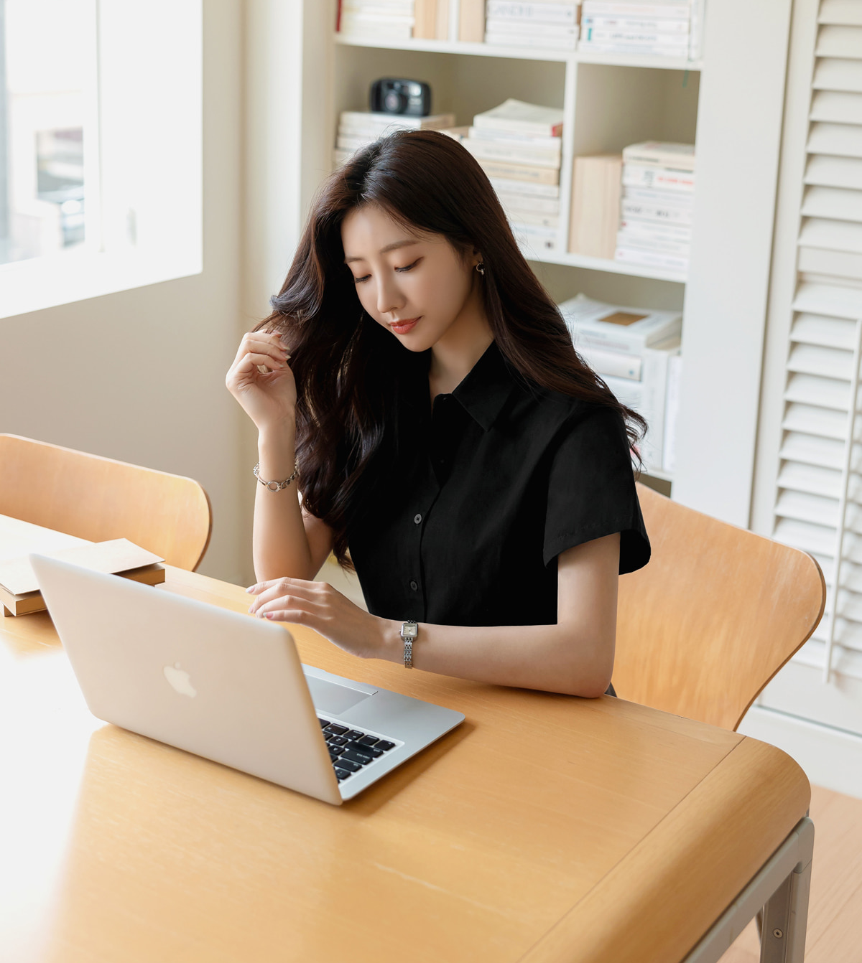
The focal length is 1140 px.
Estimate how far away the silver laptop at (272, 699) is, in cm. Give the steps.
Endpoints: (32, 568), (460, 723)
Real span ≈ 39.8 cm
Span in pixels = √((460 − 32)² + (723 − 568)²) = 455 px
Depth = focal length × real span ÷ span in pixels = 1140 × 39.8 ÷ 455 = 99.7 cm
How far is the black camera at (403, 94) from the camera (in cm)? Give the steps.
Endpoints: (370, 93), (430, 99)
Real span ≈ 14.8 cm
Span in pixels = √((430 − 370)² + (99 − 93)²) = 60 px
Depth = focal length × real span ÷ span in pixels = 1140 × 14.8 ÷ 60 = 281.2 cm
